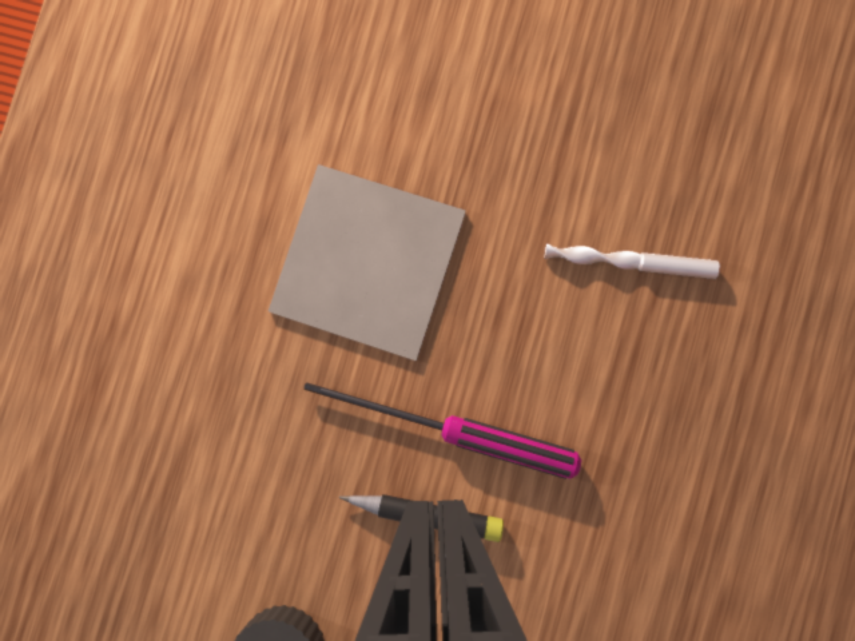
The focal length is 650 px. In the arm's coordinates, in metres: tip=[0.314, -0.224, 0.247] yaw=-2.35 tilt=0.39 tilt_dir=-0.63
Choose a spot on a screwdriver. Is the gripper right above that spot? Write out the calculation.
Screwdriver: pixel (481, 438)
Spot straight below the gripper: (457, 415)
Error right in the picture ~ 0.013 m
Error up in the picture ~ -0.012 m
Picture right, in the arm's axes = (cos(yaw), sin(yaw)) = (cos(-2.35), sin(-2.35)) = (-0.703, -0.711)
Picture up, in the arm's axes = (-sin(yaw), cos(yaw)) = (0.711, -0.703)
Move = error right * picture right + error up * picture up = 0.013 * (-0.703, -0.711) + (-0.012) * (0.711, -0.703) = (-0.018, -0.001) m
New position = tip + move = (0.314, -0.224) + (-0.018, -0.001) = (0.296, -0.225) m
Length of the move = sqrt((-0.018)**2 + (-0.001)**2) = 0.018 m
Lined up (within 0.02 m)? 0.018 < 0.02, so yes
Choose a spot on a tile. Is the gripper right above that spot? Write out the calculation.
Tile: pixel (368, 262)
Spot straight below the gripper: (457, 415)
Error right in the picture ~ -0.050 m
Error up in the picture ~ 0.092 m
Picture right, in the arm's axes = (cos(yaw), sin(yaw)) = (cos(-2.35), sin(-2.35)) = (-0.703, -0.711)
Picture up, in the arm's axes = (-sin(yaw), cos(yaw)) = (0.711, -0.703)
Move = error right * picture right + error up * picture up = -0.050 * (-0.703, -0.711) + 0.092 * (0.711, -0.703) = (0.101, -0.029) m
New position = tip + move = (0.314, -0.224) + (0.101, -0.029) = (0.415, -0.253) m
Length of the move = sqrt(0.101**2 + (-0.029)**2) = 0.105 m
Lined up (within 0.02 m)? 0.105 >= 0.02, so no
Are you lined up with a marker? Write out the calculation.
Marker: pixel (397, 505)
Spot straight below the gripper: (457, 415)
Error right in the picture ~ -0.036 m
Error up in the picture ~ -0.049 m
Picture right, in the arm's axes = (cos(yaw), sin(yaw)) = (cos(-2.35), sin(-2.35)) = (-0.703, -0.711)
Picture up, in the arm's axes = (-sin(yaw), cos(yaw)) = (0.711, -0.703)
Move = error right * picture right + error up * picture up = -0.036 * (-0.703, -0.711) + (-0.049) * (0.711, -0.703) = (-0.010, 0.060) m
New position = tip + move = (0.314, -0.224) + (-0.010, 0.060) = (0.304, -0.164) m
Length of the move = sqrt((-0.010)**2 + 0.060**2) = 0.061 m
Lined up (within 0.02 m)? 0.061 >= 0.02, so no
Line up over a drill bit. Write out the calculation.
Drill bit: pixel (639, 261)
Spot straight below the gripper: (457, 415)
Error right in the picture ~ 0.107 m
Error up in the picture ~ 0.085 m
Picture right, in the arm's axes = (cos(yaw), sin(yaw)) = (cos(-2.35), sin(-2.35)) = (-0.703, -0.711)
Picture up, in the arm's axes = (-sin(yaw), cos(yaw)) = (0.711, -0.703)
Move = error right * picture right + error up * picture up = 0.107 * (-0.703, -0.711) + 0.085 * (0.711, -0.703) = (-0.015, -0.136) m
New position = tip + move = (0.314, -0.224) + (-0.015, -0.136) = (0.299, -0.360) m
Length of the move = sqrt((-0.015)**2 + (-0.136)**2) = 0.137 m
Already lined up (within 0.02 m)? 0.137 >= 0.02, so no
